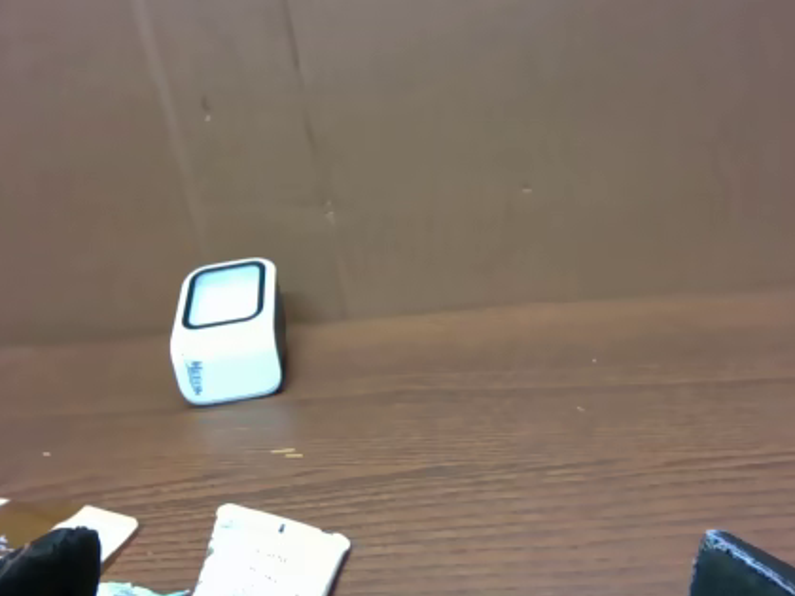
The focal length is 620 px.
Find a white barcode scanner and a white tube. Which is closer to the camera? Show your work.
White barcode scanner: at (226, 332), depth ≈ 51.6 cm
White tube: at (254, 591), depth ≈ 29.1 cm
Depths: 29.1 < 51.6
Closer: white tube
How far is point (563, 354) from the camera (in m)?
0.517
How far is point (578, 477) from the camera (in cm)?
37.8
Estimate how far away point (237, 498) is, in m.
0.410
